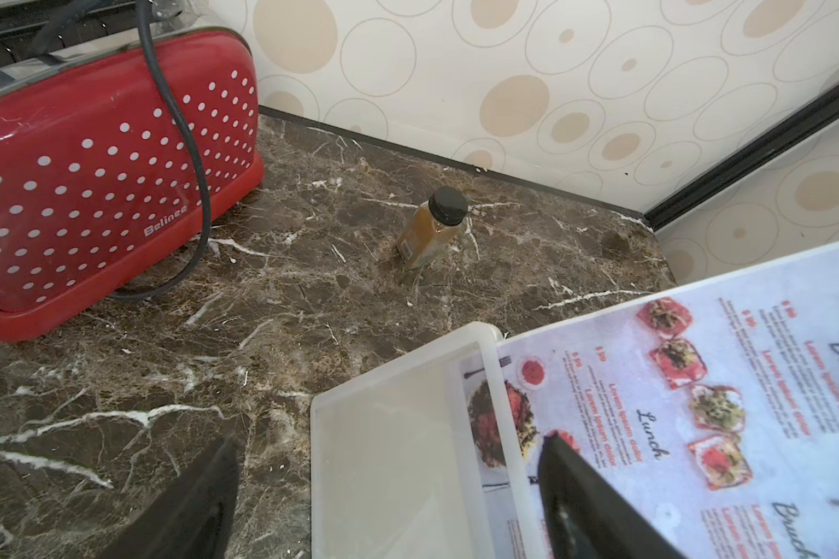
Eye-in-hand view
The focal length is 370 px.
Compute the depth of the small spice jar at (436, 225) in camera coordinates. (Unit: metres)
About 0.407 m.

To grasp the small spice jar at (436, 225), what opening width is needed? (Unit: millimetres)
About 51 mm.

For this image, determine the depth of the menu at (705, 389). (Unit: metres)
About 0.145 m.

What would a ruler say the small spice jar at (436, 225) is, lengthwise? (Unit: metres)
About 0.106 m.

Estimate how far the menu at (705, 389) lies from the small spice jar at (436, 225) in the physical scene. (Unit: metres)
About 0.282 m.

